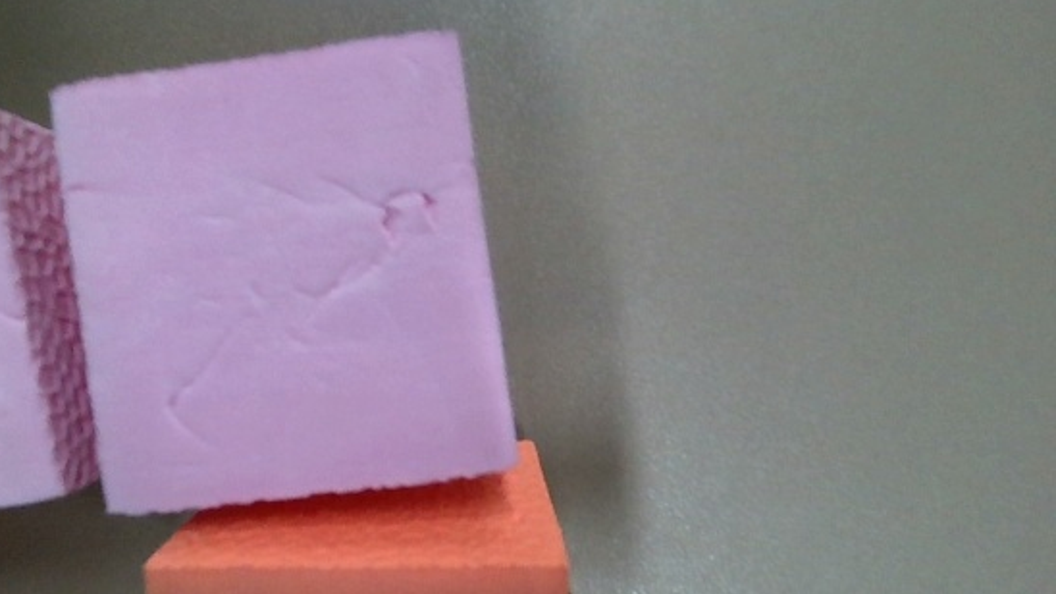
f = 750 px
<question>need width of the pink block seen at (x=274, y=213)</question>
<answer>approximately 5.8 cm</answer>
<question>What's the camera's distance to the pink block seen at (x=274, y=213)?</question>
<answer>approximately 10.4 cm</answer>
